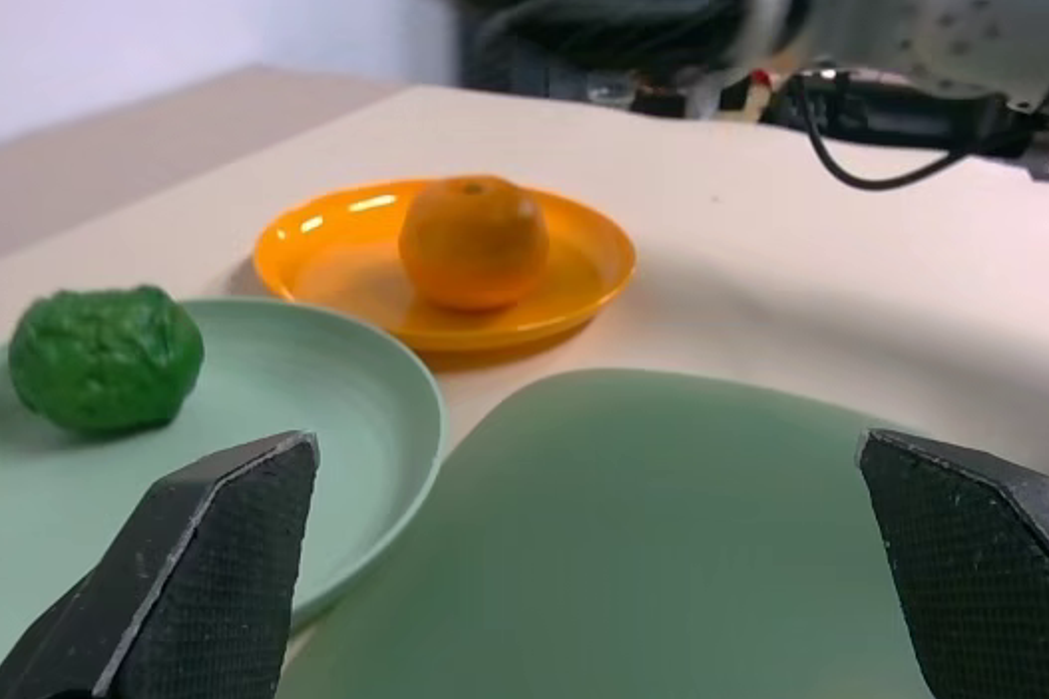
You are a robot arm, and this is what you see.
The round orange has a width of 7.2 cm.
